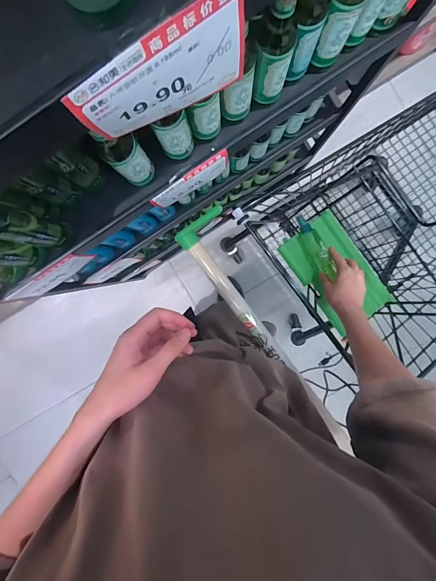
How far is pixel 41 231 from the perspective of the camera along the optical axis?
1.491 ft

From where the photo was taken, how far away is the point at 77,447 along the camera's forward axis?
1.068 feet

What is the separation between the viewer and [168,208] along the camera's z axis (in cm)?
72.5

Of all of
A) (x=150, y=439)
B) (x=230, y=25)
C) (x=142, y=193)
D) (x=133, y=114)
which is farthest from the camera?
(x=142, y=193)

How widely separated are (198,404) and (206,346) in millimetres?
114

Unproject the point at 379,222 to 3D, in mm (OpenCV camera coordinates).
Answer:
(486, -205, 969)

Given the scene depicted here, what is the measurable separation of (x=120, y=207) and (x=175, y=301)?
92.4 centimetres

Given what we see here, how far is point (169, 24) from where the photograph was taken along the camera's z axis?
212mm

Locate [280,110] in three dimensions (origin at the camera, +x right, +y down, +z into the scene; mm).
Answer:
(99, -287, 514)

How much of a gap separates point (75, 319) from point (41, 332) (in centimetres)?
20.9

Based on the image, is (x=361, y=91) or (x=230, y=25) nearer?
(x=230, y=25)

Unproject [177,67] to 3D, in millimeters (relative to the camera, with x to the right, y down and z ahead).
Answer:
(-31, -171, 247)

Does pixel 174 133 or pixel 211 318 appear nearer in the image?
pixel 174 133

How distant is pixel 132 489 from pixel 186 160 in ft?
1.474

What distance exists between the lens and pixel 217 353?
1.431 ft

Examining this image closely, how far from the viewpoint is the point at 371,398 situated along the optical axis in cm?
34.7

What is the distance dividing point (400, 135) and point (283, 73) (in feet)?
2.169

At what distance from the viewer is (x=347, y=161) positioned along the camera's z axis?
953 mm

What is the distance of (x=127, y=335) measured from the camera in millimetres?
353

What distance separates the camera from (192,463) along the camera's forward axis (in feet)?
0.879

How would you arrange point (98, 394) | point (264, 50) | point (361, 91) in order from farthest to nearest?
point (361, 91) > point (264, 50) > point (98, 394)

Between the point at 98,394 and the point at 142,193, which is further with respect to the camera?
the point at 142,193

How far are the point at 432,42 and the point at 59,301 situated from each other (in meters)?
1.791
